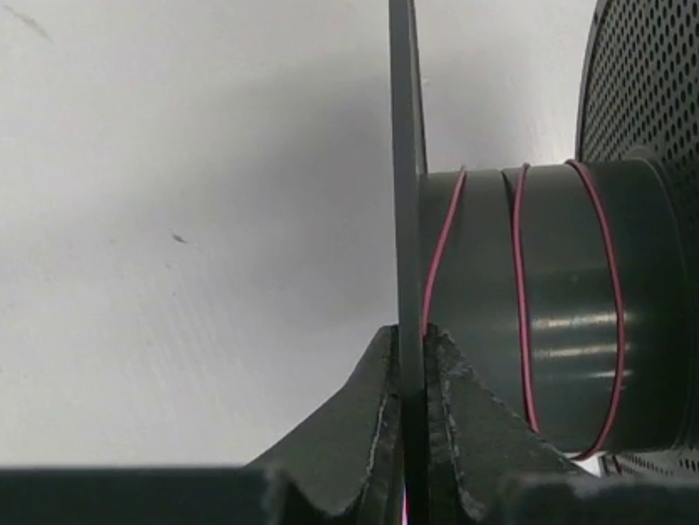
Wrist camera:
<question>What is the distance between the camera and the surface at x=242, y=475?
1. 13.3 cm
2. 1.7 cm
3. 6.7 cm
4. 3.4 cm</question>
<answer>4. 3.4 cm</answer>
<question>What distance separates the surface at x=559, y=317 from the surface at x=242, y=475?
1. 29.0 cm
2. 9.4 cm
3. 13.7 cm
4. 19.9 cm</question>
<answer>3. 13.7 cm</answer>
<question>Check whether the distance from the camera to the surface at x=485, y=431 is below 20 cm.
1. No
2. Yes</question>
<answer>2. Yes</answer>
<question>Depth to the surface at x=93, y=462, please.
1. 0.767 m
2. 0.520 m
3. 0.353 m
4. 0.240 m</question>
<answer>3. 0.353 m</answer>
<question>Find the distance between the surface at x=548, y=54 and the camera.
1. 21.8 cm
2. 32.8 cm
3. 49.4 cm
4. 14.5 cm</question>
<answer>2. 32.8 cm</answer>
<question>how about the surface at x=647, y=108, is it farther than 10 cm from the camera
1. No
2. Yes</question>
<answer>2. Yes</answer>
